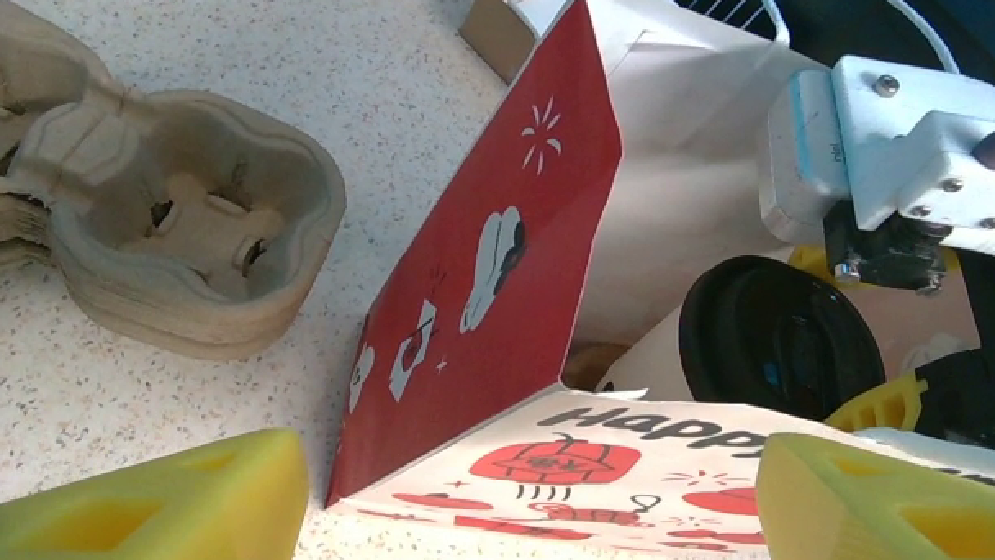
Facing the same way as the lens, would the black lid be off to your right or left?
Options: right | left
right
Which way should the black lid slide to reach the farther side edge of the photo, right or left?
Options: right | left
left
